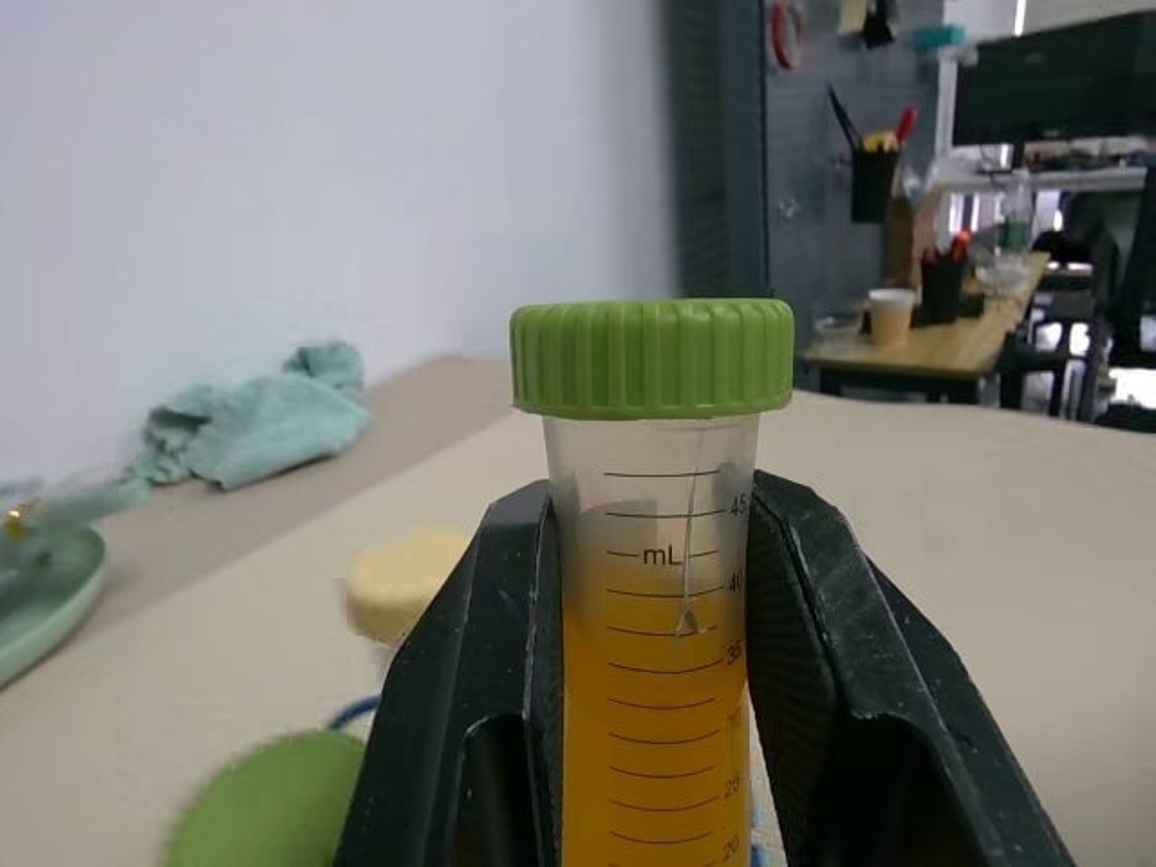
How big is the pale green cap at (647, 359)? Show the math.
Real size ≈ 3.1 cm
Opposite edges: (514, 363), (792, 356)
Size in the image = √((792 − 514)² + (363 − 356)²) = 278 px
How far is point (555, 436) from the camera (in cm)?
8.4
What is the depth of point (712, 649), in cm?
8.4
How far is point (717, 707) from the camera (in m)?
0.09
